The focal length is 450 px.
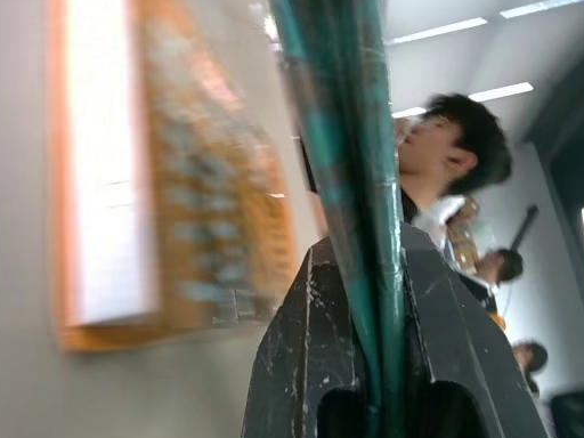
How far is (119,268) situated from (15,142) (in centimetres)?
4.8

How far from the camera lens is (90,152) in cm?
14.9

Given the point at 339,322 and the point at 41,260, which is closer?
the point at 339,322

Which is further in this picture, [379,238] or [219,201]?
[219,201]

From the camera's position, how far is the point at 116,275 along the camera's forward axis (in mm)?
134

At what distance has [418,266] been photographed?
0.223ft

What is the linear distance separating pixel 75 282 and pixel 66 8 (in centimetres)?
10.6

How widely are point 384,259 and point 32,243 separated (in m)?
0.109

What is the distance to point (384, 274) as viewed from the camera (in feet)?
0.201

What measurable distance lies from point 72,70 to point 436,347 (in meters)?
0.157

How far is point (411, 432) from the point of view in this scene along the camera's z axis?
0.060 metres

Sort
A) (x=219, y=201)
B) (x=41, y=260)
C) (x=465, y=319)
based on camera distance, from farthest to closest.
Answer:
1. (x=219, y=201)
2. (x=41, y=260)
3. (x=465, y=319)

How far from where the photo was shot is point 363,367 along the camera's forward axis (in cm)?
6.0

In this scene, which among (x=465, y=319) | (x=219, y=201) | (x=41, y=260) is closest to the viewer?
(x=465, y=319)

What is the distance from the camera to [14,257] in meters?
0.123

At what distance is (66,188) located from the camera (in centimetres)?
14.5

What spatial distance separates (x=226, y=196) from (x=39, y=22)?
0.326ft

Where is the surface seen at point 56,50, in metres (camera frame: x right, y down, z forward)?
(-0.083, -0.059, 0.162)

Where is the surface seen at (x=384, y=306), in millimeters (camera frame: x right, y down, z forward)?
(13, 12, 61)

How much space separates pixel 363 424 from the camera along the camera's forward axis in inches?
2.39

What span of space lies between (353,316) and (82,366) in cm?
10.3

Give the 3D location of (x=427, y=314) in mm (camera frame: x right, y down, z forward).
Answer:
(19, 13, 61)

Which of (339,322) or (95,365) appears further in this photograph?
(95,365)
